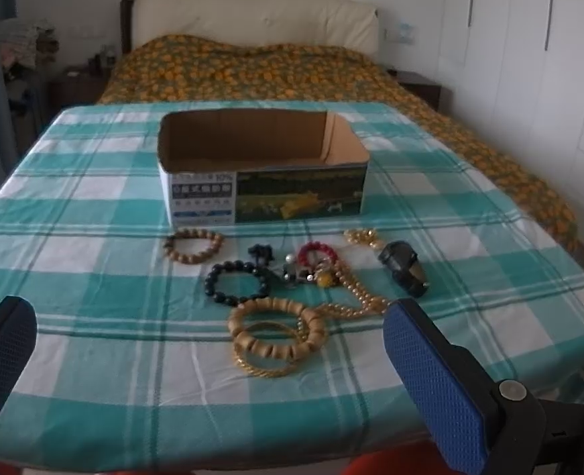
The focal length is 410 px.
For this image, is point (426, 23) less than 160 cm away from the camera? Answer yes or no. no
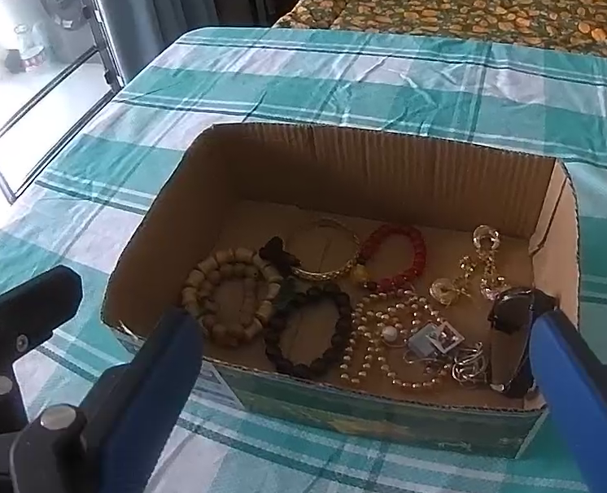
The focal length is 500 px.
For this image, is point (39, 131) less than 300 cm away from the camera? Answer yes or no. yes
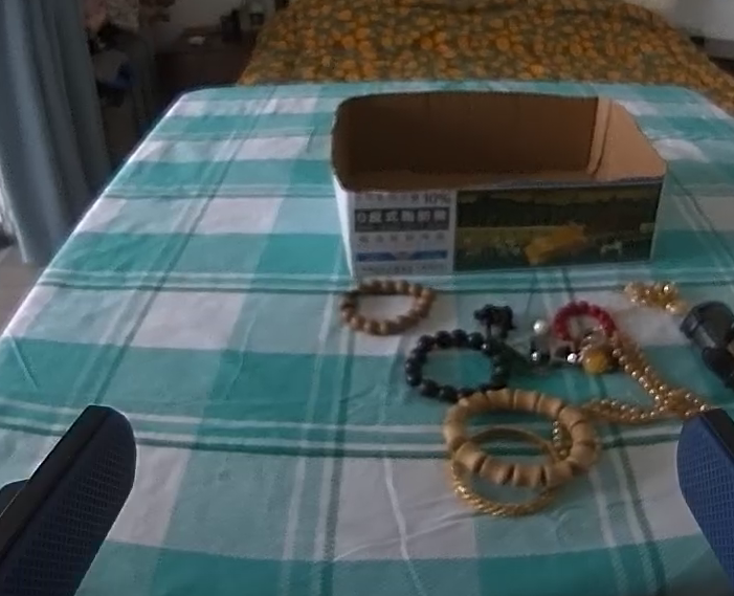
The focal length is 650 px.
For this image, is point (5, 205) less than 300 cm away from the camera? Answer yes or no. yes
